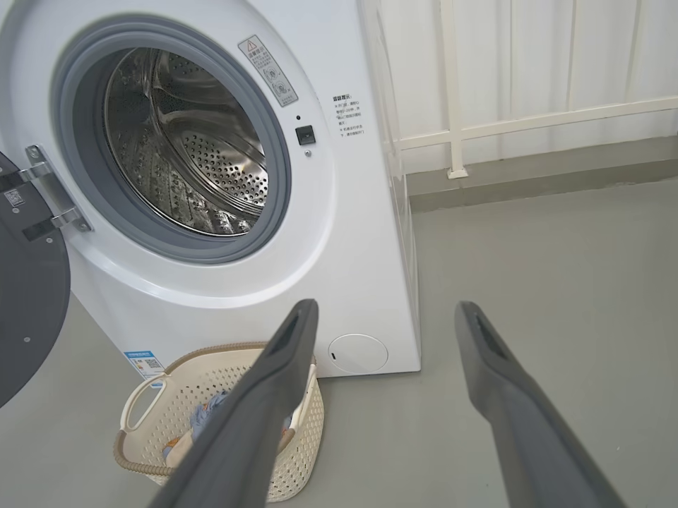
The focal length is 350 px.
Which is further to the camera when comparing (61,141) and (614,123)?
(614,123)

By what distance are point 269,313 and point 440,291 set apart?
41.9cm

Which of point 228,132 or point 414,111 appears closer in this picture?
point 228,132

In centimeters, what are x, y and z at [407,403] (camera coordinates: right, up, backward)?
(11.5, -25.4, -57.8)

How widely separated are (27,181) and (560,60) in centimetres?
131.6

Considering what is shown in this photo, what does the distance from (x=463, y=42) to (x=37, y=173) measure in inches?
43.37

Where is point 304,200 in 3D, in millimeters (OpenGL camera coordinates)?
(-47, 73, -478)

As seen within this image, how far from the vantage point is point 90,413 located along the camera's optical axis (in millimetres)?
770

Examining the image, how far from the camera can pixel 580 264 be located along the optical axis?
0.754 meters

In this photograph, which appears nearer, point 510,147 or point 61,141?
point 61,141

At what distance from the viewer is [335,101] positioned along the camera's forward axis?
15.25 inches

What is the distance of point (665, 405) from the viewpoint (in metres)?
0.448

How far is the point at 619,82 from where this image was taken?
987mm

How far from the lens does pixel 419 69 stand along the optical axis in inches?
42.59

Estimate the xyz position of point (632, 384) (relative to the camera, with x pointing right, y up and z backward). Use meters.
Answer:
(0.455, -0.204, -0.488)

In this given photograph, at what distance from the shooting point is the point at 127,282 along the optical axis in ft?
1.951

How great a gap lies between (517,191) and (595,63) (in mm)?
452

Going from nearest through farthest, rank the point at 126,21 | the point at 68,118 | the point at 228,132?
the point at 126,21
the point at 68,118
the point at 228,132

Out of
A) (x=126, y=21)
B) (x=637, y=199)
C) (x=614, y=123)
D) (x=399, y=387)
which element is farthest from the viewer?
(x=614, y=123)

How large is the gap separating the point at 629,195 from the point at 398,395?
0.942 meters

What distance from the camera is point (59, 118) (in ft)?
1.547

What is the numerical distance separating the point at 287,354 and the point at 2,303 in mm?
586

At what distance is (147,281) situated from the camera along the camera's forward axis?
1.985 feet
